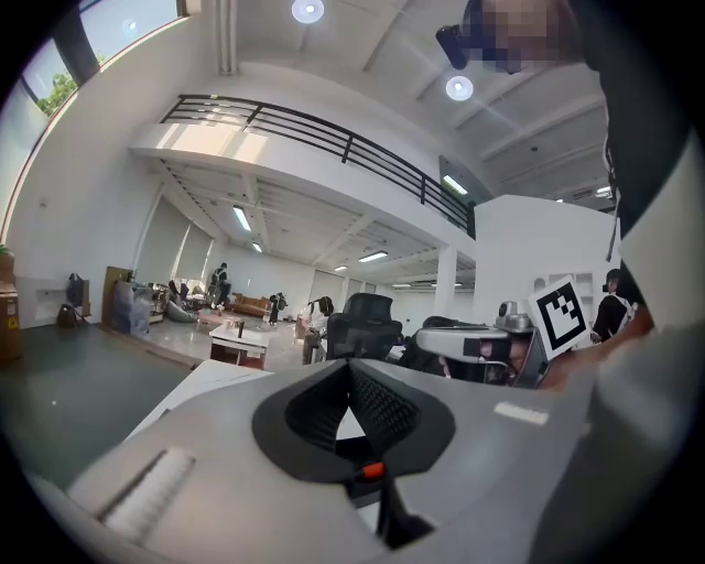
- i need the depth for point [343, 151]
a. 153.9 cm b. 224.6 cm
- b.
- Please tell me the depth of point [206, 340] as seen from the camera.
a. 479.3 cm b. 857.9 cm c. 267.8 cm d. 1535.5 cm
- c.
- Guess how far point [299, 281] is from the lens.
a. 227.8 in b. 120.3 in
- a.
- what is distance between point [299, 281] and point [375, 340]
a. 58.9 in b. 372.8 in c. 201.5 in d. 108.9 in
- c.
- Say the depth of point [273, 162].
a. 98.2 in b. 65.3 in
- b.
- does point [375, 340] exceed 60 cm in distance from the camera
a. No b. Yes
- b.
